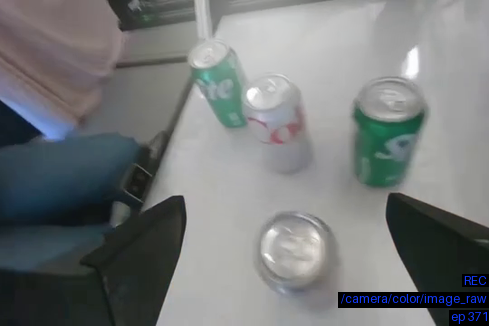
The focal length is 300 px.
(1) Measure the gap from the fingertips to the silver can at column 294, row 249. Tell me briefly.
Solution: That's about 11.2 centimeters.
